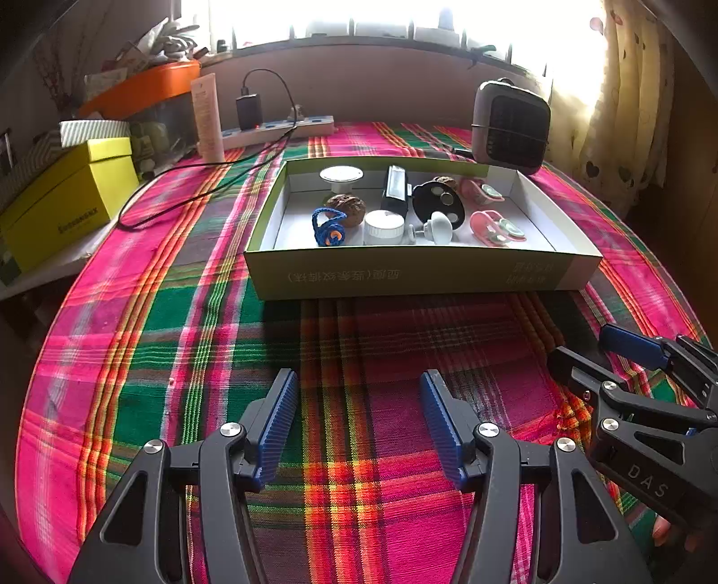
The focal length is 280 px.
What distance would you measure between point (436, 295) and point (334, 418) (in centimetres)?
9.3

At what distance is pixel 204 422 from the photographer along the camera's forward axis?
109 millimetres

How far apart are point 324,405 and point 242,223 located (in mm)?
174

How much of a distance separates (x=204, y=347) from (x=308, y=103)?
616mm

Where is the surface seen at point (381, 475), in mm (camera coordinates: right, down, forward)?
(9, 69, 97)

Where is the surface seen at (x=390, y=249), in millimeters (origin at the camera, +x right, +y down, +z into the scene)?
(16, -27, 134)

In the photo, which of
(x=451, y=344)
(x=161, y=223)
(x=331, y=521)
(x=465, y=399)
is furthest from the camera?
(x=161, y=223)

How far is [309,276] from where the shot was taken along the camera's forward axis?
145 mm

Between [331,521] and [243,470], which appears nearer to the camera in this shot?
[243,470]

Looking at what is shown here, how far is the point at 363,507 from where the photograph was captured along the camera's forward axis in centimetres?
8.8

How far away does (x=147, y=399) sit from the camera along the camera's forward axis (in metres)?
0.112

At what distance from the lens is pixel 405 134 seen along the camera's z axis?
1.434ft

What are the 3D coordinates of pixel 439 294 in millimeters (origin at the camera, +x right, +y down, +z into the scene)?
(50, -7, 164)

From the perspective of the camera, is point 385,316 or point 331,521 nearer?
point 331,521

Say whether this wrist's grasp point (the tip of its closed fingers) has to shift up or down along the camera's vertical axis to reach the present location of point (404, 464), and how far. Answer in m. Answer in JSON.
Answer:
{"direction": "down", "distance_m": 0.031}

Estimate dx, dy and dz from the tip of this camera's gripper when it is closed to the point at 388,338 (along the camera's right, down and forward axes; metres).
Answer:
(0.016, -0.017, 0.012)

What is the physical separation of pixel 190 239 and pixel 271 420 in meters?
0.196

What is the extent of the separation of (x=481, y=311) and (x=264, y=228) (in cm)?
14.5

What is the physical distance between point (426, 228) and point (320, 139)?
331 millimetres

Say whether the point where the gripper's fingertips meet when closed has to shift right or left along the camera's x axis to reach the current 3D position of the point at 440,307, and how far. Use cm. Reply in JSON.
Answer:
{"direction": "right", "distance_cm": 4.8}

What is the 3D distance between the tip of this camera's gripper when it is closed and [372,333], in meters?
0.026

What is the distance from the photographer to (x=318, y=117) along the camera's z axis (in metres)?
0.425

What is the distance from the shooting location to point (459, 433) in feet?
0.238

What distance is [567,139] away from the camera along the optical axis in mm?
521

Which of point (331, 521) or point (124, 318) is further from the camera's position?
point (124, 318)

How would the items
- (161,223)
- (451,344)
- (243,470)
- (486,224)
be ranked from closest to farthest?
(243,470), (451,344), (486,224), (161,223)

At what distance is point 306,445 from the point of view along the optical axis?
106mm
